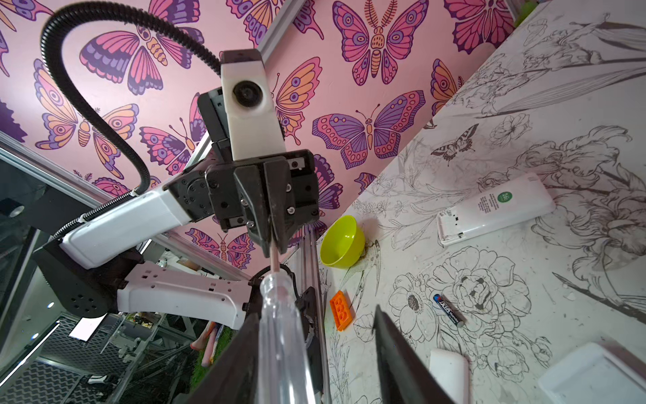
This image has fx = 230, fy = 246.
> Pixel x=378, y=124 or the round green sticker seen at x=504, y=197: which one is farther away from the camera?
pixel x=378, y=124
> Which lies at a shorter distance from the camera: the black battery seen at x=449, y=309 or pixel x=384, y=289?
black battery seen at x=449, y=309
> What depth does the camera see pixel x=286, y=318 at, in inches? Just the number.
3.6
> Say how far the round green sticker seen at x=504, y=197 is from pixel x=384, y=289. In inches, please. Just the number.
8.4
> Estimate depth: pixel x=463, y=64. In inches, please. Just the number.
22.3
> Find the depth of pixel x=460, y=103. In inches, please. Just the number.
19.2
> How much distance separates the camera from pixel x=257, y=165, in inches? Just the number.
7.7
